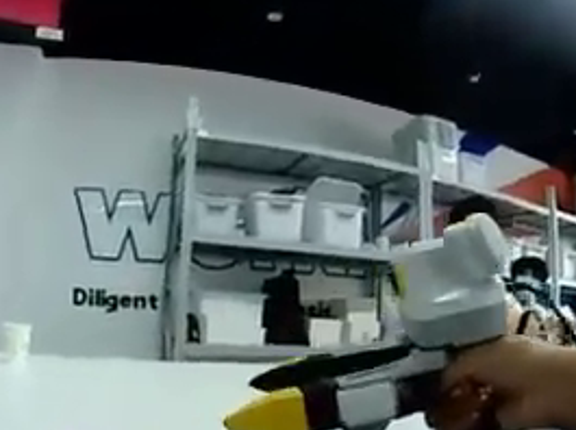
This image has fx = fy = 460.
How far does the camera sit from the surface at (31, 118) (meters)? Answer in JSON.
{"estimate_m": 2.553}
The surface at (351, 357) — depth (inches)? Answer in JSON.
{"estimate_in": 12.0}
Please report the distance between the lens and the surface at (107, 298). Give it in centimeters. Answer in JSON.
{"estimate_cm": 264.1}
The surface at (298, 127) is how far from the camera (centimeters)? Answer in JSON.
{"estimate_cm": 341.1}
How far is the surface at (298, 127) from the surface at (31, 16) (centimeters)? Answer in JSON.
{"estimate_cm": 304.8}
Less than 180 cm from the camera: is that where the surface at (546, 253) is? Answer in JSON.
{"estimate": false}
